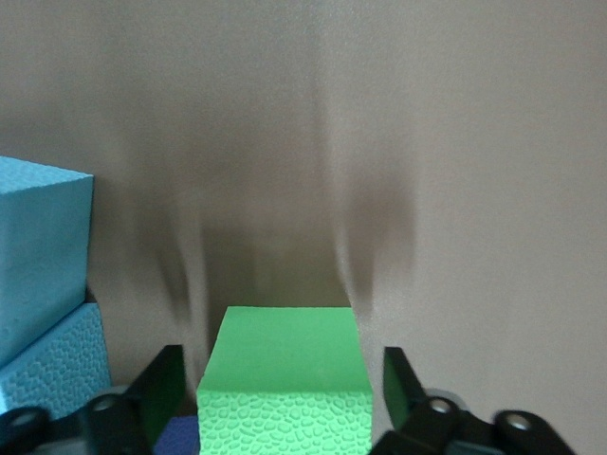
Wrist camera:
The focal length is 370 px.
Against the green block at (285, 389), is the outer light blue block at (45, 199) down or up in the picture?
Up.
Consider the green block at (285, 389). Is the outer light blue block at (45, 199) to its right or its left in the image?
Left.
